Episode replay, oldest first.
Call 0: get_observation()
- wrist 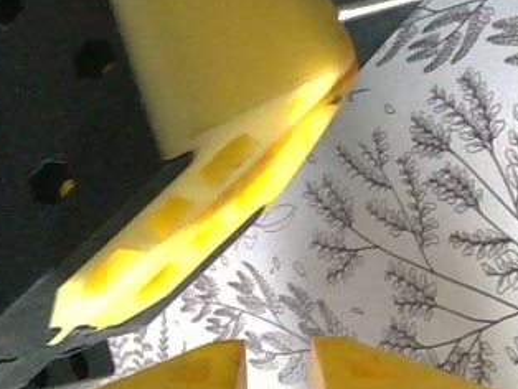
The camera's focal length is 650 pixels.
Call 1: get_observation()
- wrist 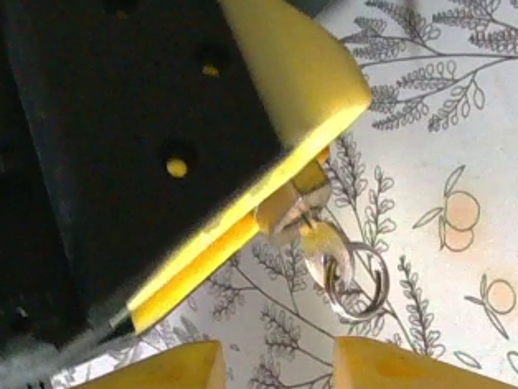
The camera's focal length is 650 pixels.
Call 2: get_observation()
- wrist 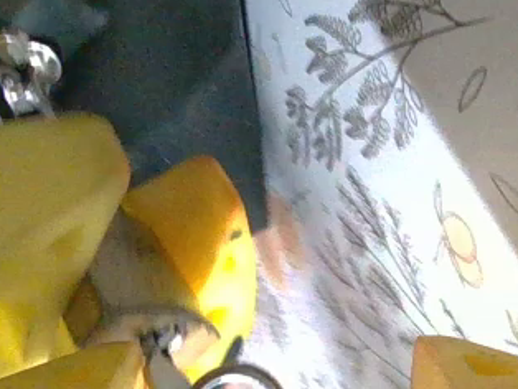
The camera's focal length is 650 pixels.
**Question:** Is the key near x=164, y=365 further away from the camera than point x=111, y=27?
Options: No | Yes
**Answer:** No

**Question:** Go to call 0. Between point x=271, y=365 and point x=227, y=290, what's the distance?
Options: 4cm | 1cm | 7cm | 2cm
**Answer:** 4cm

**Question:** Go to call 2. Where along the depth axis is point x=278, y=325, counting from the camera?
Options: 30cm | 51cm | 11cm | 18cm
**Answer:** 30cm

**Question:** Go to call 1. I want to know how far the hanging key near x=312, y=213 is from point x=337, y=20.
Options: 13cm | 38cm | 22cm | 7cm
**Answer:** 7cm

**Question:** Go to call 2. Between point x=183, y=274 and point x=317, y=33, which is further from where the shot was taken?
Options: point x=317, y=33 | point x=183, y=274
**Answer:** point x=317, y=33

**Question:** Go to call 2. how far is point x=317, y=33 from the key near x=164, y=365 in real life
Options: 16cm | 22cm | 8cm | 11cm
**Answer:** 8cm

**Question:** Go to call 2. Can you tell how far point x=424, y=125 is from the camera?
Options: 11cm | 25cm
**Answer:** 11cm

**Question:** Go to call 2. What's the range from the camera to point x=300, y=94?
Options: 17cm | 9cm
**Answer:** 17cm

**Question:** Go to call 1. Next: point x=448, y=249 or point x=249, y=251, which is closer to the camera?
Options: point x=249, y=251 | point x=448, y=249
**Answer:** point x=448, y=249

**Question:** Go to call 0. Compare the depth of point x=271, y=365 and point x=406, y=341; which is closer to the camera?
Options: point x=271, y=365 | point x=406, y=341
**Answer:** point x=406, y=341

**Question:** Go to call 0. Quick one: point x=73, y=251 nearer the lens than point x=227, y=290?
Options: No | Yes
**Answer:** Yes

